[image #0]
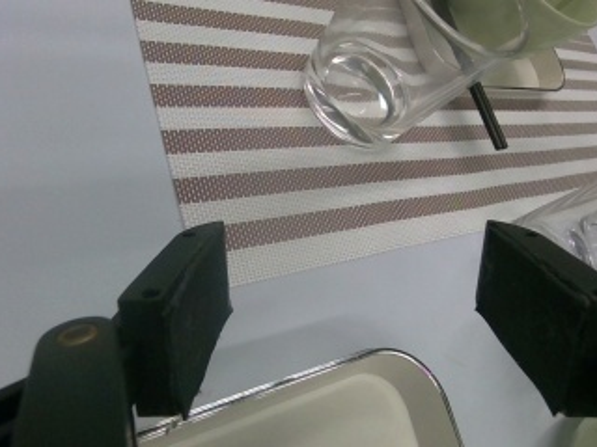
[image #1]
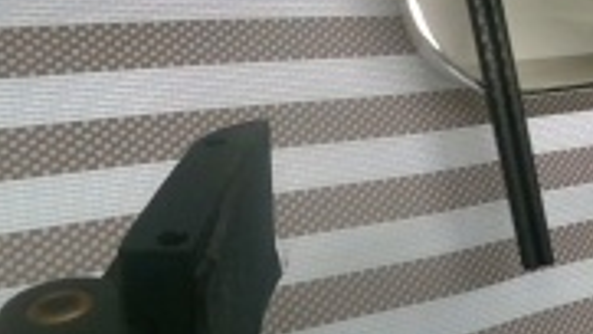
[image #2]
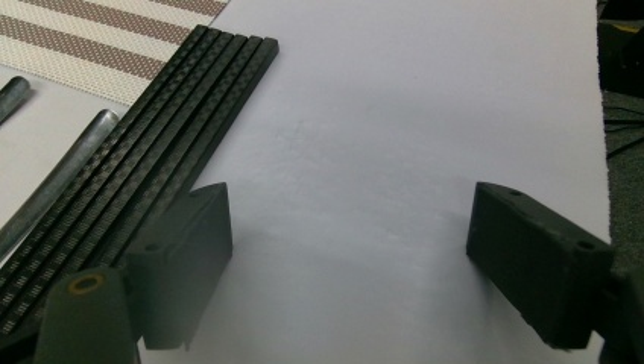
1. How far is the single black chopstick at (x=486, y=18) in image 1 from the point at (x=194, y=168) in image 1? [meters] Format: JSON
{"answer_m": 0.115}
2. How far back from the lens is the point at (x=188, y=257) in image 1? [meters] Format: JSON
{"answer_m": 0.074}
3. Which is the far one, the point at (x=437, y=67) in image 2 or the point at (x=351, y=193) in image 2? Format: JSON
{"answer": "point at (x=437, y=67) in image 2"}
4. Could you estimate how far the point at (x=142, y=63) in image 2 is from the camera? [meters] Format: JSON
{"answer_m": 0.142}
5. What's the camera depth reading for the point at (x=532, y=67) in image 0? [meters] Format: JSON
{"answer_m": 0.327}
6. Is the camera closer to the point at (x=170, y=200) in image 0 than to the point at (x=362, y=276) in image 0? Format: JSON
{"answer": true}
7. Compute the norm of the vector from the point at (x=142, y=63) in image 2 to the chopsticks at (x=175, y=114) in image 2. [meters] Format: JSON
{"answer_m": 0.040}
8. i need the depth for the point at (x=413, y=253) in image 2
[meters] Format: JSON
{"answer_m": 0.103}
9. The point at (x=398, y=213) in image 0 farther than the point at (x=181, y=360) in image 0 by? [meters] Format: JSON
{"answer_m": 0.142}
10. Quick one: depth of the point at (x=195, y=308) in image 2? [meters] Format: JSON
{"answer_m": 0.071}
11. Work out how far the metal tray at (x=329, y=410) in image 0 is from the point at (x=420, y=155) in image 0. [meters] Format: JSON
{"answer_m": 0.151}
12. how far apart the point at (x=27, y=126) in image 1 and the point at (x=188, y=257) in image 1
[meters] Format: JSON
{"answer_m": 0.103}
